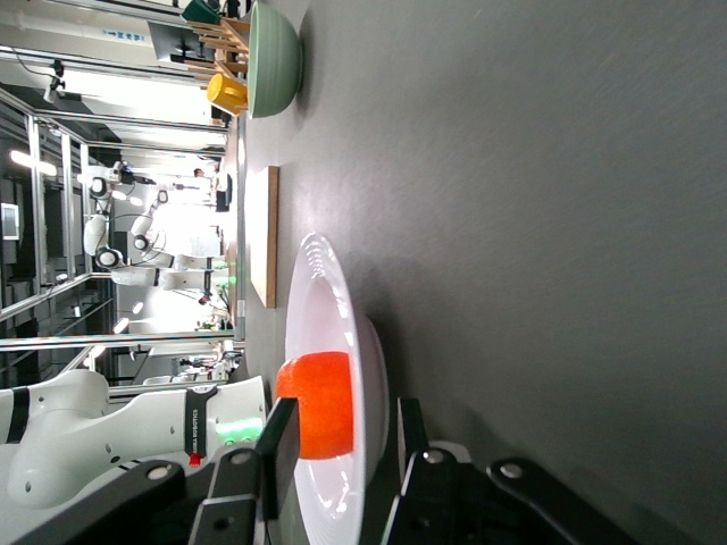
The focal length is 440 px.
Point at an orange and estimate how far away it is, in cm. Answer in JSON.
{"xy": [316, 379], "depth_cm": 26.1}
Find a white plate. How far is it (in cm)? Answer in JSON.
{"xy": [324, 323], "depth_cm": 34.6}
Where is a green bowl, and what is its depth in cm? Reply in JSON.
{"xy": [276, 51], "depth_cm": 49.4}
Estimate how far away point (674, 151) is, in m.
0.10
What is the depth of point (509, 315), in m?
0.16
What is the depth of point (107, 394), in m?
0.82
